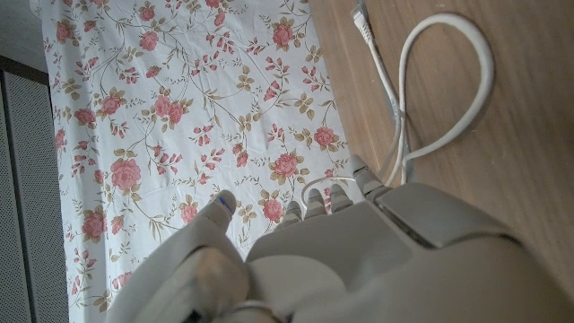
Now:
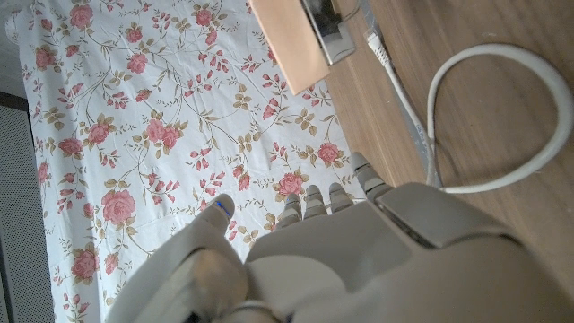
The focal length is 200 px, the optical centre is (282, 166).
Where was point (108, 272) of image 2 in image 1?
[114, 232]
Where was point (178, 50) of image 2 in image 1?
[187, 30]
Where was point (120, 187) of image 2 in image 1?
[128, 156]
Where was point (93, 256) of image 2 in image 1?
[102, 218]
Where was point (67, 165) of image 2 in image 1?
[81, 133]
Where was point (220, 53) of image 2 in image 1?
[227, 35]
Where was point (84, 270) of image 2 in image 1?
[93, 230]
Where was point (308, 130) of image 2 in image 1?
[306, 114]
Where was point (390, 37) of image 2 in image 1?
[374, 15]
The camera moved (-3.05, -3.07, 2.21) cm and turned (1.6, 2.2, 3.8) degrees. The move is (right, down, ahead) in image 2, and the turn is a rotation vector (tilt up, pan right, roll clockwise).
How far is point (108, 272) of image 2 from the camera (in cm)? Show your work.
Same point in image 1: (114, 232)
Lens distortion: small, but non-square pixels can throw off triangulation
Depth ≈ 48.7 cm
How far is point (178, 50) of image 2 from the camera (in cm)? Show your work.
Same point in image 1: (187, 30)
Lens distortion: small, but non-square pixels can throw off triangulation
Depth ≈ 58.0 cm
